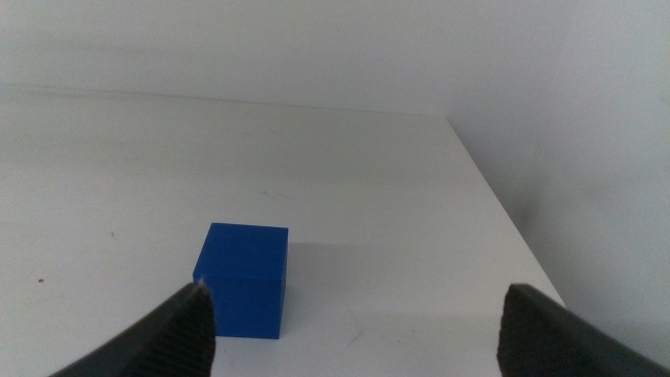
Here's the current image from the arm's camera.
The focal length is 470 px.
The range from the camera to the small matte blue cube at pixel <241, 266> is 27.4cm.
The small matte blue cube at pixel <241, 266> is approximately 5.1cm in width.
